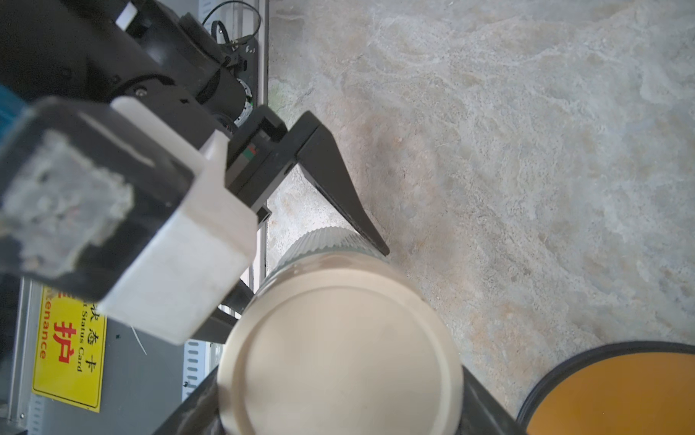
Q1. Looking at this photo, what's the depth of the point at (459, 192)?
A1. 29.2 cm

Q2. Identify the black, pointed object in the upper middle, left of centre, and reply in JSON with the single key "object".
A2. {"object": "gripper finger"}

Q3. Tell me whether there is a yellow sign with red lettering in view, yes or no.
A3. Yes

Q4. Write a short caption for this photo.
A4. Robot gripper above a marbled surface

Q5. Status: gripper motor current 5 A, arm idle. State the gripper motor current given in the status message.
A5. 5 A

